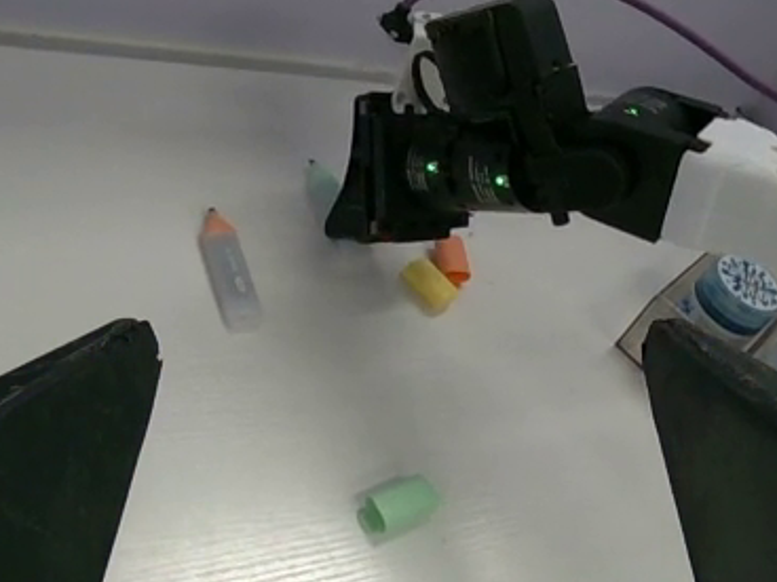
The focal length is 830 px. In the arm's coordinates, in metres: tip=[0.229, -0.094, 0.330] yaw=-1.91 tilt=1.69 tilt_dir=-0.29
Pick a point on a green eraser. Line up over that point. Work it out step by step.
Green eraser: pixel (393, 507)
Where the gripper would land: below the picture
Error right in the picture ≈ 0.097 m
Error up in the picture ≈ 0.141 m
Picture right, in the arm's axes = (cos(yaw), sin(yaw)) = (cos(-1.91), sin(-1.91)) = (-0.333, -0.943)
Picture up, in the arm's axes = (-sin(yaw), cos(yaw)) = (0.943, -0.333)
Move = error right × picture right + error up × picture up = 0.097 × (-0.333, -0.943) + 0.141 × (0.943, -0.333) = (0.101, -0.138) m
Target = tip + move = (0.229, -0.094) + (0.101, -0.138) = (0.330, -0.232) m
Distance to move = √(0.101² + (-0.138)²) = 0.171 m
Lined up before moving (within 0.02 m)? 0.171 ≥ 0.02, so no
